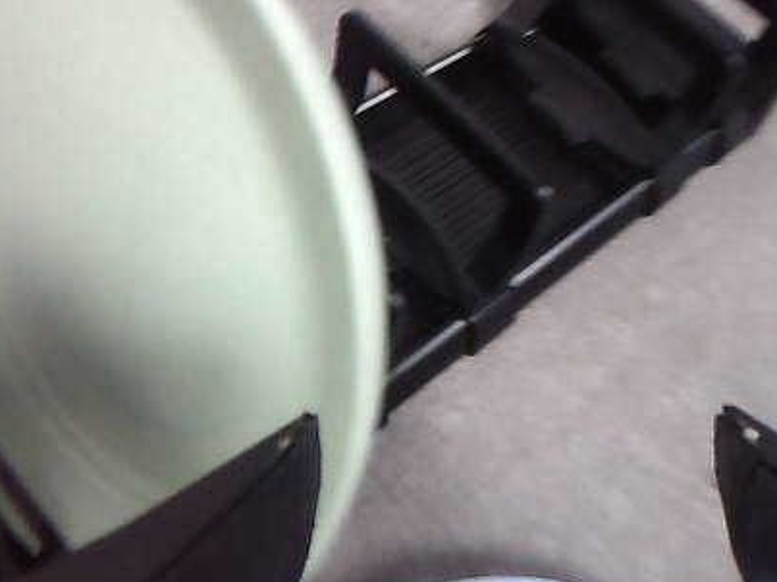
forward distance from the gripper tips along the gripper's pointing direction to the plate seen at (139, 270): 10.6 cm
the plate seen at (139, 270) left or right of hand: Left
